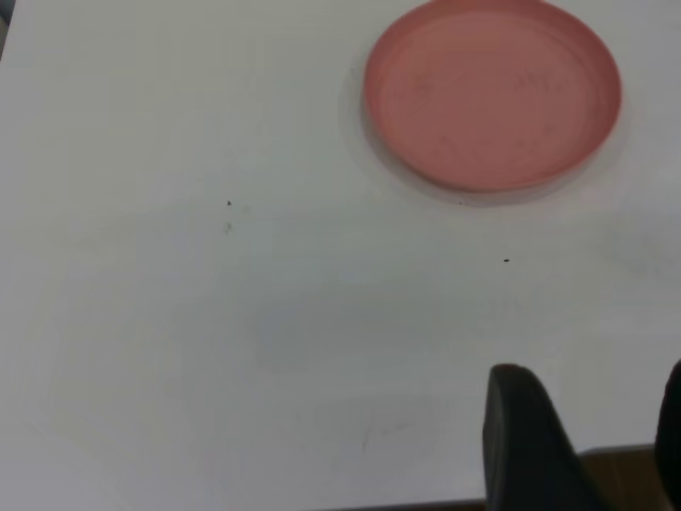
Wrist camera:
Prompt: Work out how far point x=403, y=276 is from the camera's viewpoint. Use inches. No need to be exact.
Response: 18

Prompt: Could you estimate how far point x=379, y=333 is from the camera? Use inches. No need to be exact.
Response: 18

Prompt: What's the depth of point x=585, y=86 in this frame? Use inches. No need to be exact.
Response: 21

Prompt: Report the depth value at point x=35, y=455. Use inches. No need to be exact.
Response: 17

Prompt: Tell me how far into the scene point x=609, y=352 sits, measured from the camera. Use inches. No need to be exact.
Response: 17

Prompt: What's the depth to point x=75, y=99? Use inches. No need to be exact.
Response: 22

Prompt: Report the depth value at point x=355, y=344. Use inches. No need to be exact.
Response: 18

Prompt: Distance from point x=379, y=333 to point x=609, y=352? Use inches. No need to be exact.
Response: 6

